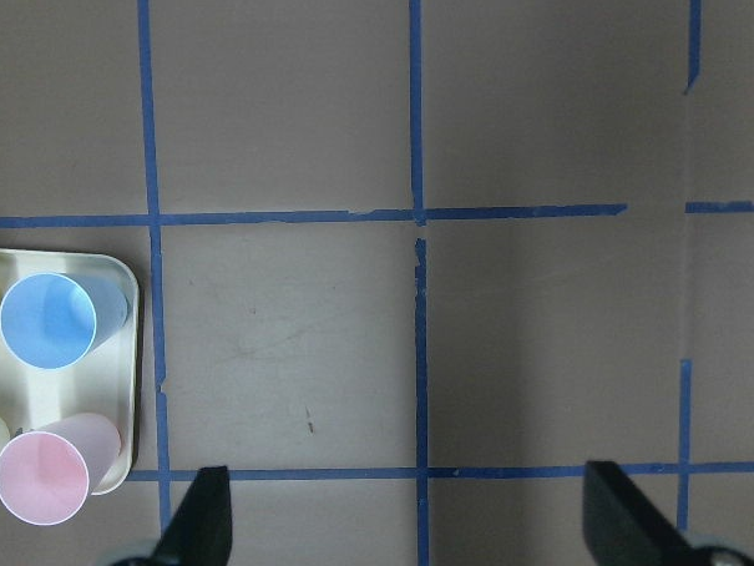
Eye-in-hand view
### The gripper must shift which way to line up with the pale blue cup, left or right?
left

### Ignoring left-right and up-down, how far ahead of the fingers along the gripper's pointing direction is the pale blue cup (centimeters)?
about 34.1 cm

